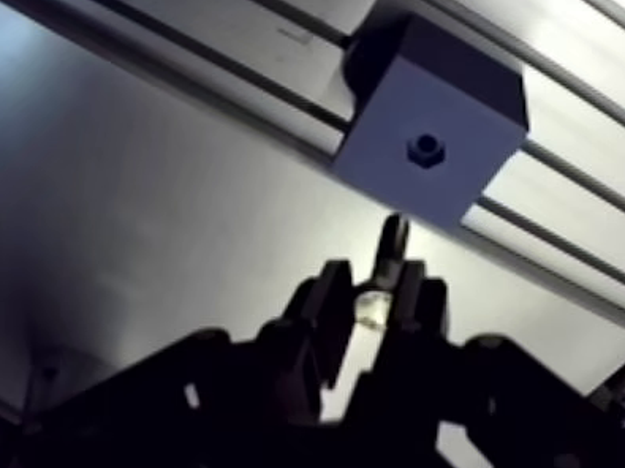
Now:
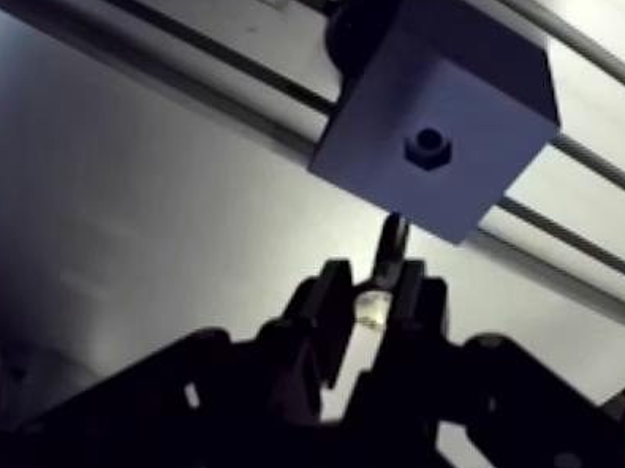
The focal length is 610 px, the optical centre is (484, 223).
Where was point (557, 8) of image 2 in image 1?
[530, 40]
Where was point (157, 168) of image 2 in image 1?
[195, 177]
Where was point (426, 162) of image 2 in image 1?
[424, 161]
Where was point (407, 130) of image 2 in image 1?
[409, 135]
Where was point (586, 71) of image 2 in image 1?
[555, 91]
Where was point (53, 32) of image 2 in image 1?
[109, 57]
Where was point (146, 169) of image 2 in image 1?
[185, 178]
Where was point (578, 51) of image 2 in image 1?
[548, 75]
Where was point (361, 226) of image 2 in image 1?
[370, 228]
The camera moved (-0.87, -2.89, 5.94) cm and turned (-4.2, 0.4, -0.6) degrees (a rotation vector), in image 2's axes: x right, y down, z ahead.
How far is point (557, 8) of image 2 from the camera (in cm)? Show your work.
Match in image 1: (530, 40)
Lens distortion: too large to triangulate
Depth ~ 26.5 cm
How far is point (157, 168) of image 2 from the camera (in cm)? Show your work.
Match in image 1: (195, 177)
Lens distortion: too large to triangulate
Depth ~ 31.1 cm
